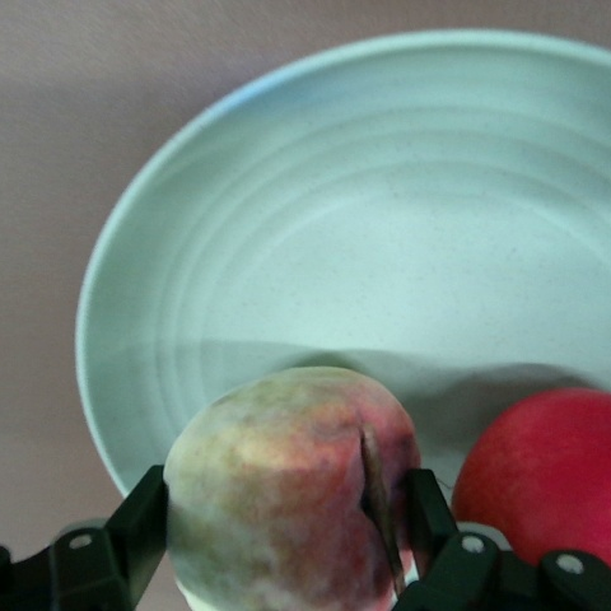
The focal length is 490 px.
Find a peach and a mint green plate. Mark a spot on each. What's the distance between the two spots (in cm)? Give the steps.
Peach: pixel (278, 474), depth ~ 11.7 cm
Mint green plate: pixel (481, 219), depth ~ 14.6 cm
Gap across the image ~ 8.7 cm
Depth gap = 14.6 - 11.7 = 2.9 cm
Distance = sqrt(gap across the image**2 + depth gap**2) = sqrt(8.7**2 + 2.9**2) = 9.2 cm
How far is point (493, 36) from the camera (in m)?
0.117
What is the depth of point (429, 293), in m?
0.158
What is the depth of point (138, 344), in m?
0.170
